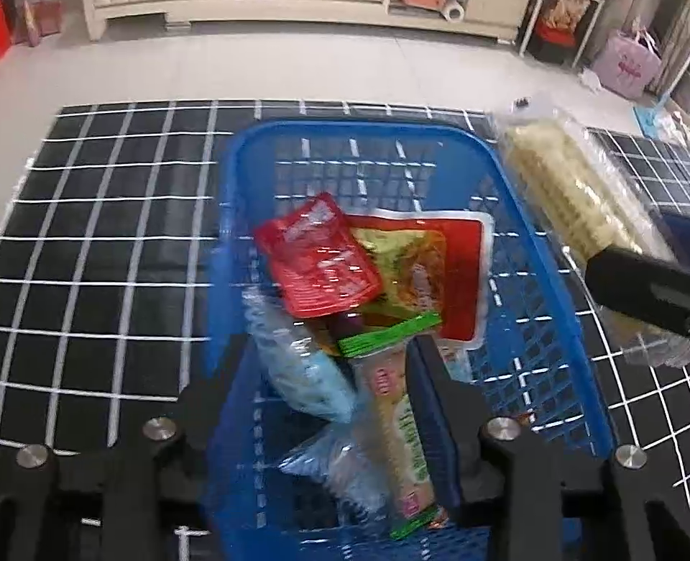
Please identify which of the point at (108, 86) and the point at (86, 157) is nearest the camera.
the point at (86, 157)
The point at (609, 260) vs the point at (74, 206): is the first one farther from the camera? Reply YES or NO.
NO
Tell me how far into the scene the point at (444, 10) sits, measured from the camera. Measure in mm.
1387 millimeters
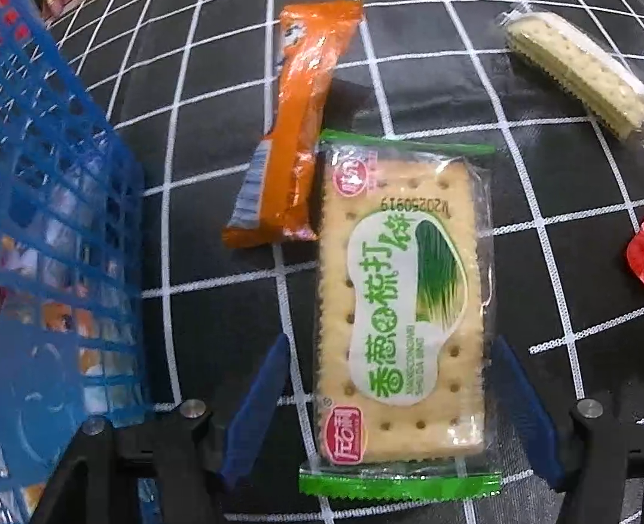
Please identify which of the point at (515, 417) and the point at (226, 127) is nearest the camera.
the point at (515, 417)
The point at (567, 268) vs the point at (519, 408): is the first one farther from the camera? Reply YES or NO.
YES
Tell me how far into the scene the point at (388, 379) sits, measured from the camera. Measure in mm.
103 millimeters
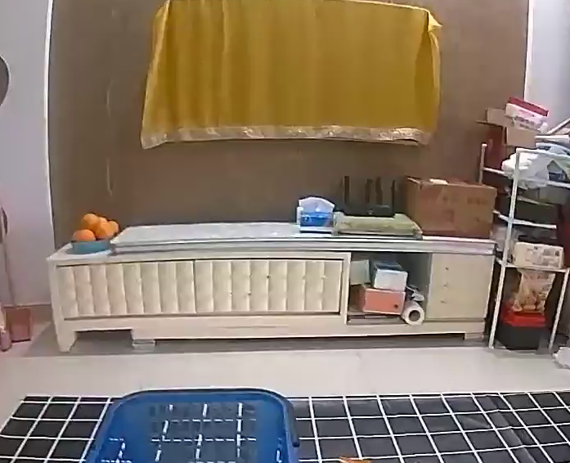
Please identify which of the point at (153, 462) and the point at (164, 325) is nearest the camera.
the point at (153, 462)
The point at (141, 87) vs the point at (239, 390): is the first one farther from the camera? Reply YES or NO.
YES
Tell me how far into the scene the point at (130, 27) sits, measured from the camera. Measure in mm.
1898 millimeters
